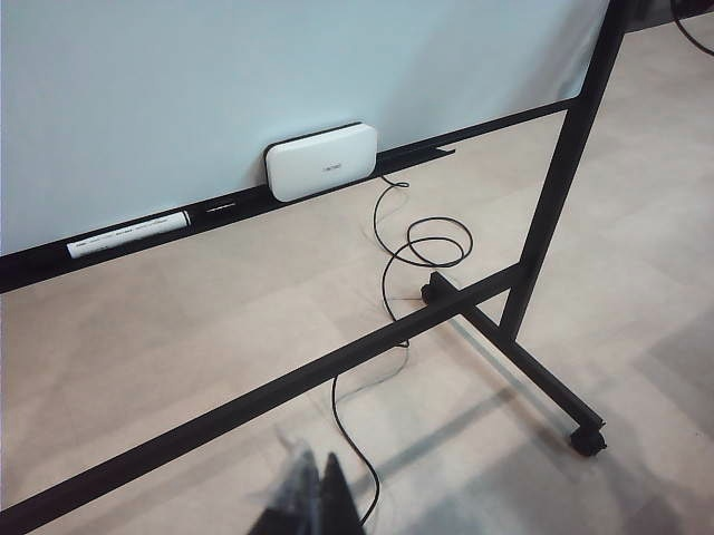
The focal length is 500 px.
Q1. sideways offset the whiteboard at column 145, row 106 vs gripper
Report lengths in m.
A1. 0.184 meters left

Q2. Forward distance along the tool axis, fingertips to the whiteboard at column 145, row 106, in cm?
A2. ~38.4 centimeters

